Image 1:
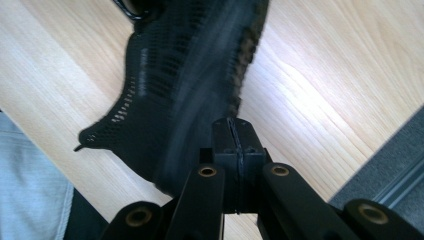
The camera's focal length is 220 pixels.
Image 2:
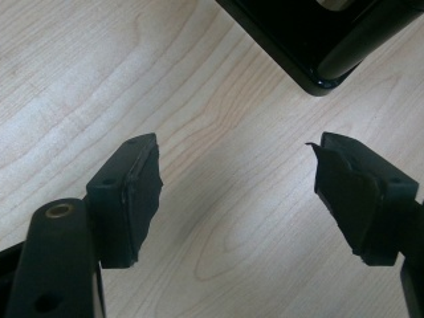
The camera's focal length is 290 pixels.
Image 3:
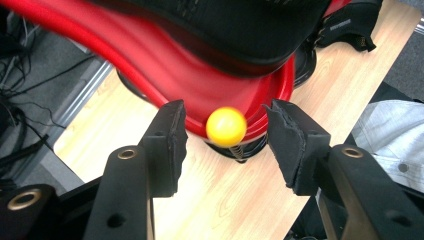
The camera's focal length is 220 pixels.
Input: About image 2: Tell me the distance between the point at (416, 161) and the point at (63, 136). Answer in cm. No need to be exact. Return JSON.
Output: {"estimate_cm": 21}
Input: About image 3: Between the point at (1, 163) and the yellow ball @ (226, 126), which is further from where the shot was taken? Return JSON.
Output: {"estimate": "point at (1, 163)"}
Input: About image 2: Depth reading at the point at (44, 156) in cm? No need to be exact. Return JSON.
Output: {"estimate_cm": 15}
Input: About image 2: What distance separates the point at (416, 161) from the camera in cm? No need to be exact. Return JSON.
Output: {"estimate_cm": 17}
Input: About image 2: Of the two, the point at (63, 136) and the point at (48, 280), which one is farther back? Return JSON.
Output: {"estimate": "point at (63, 136)"}
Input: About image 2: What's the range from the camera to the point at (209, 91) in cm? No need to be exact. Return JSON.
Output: {"estimate_cm": 17}
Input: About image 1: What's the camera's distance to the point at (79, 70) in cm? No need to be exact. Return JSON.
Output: {"estimate_cm": 21}
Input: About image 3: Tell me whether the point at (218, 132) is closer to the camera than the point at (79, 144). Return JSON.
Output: {"estimate": true}
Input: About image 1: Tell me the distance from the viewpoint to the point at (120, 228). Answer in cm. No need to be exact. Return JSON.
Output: {"estimate_cm": 5}
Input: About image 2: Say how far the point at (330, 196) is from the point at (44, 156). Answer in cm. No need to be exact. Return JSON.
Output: {"estimate_cm": 14}
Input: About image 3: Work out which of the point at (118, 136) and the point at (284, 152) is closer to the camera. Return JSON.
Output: {"estimate": "point at (284, 152)"}
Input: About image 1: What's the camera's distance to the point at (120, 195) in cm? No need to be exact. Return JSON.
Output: {"estimate_cm": 21}
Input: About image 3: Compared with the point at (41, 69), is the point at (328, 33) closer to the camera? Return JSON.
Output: {"estimate": true}
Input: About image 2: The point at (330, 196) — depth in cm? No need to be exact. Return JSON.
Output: {"estimate_cm": 10}
